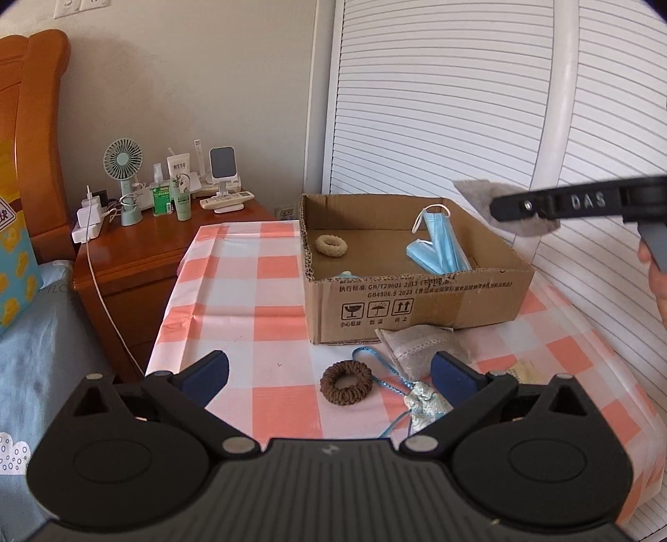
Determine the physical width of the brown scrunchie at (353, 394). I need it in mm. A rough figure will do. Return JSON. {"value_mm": 44}
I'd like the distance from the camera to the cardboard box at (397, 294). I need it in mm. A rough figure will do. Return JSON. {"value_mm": 278}
